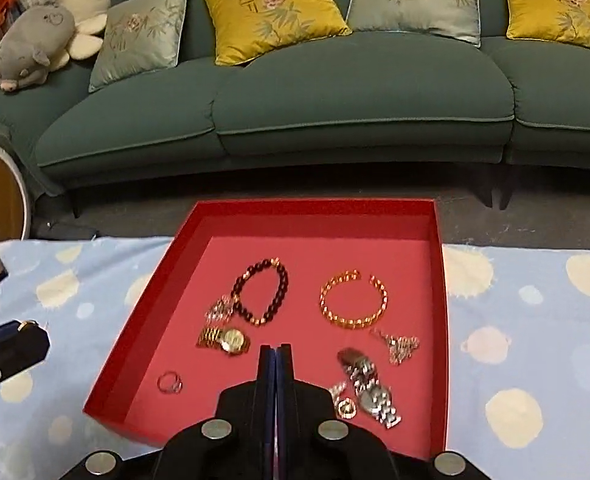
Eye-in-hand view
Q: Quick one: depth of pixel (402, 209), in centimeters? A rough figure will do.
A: 34
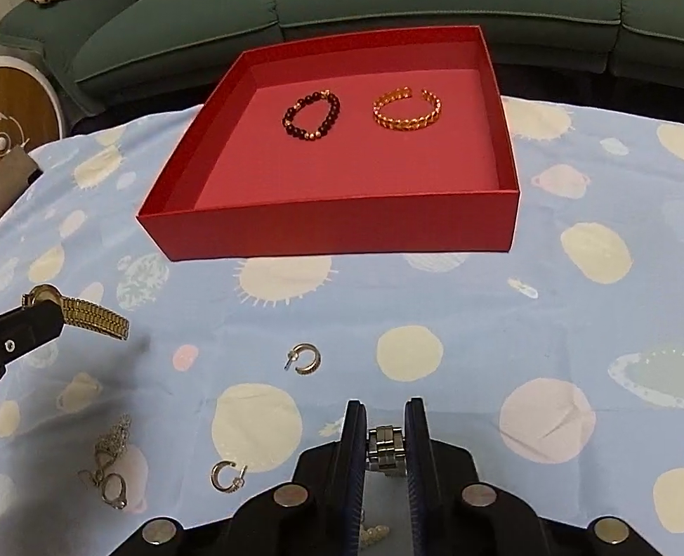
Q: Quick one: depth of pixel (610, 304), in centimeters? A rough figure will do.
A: 21
